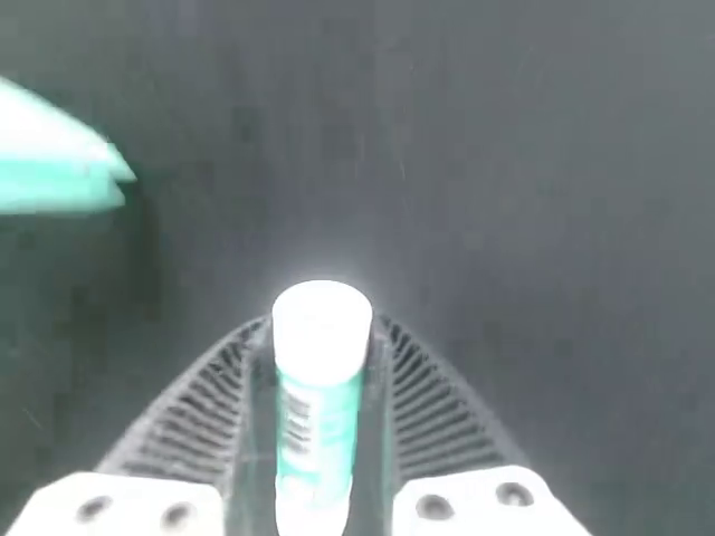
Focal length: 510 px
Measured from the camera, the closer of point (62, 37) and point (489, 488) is point (489, 488).
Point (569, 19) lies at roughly 281 millimeters from the camera.
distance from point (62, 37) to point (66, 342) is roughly 150 millimeters
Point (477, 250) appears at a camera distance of 269 millimeters.
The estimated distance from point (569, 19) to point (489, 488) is 282 millimeters.
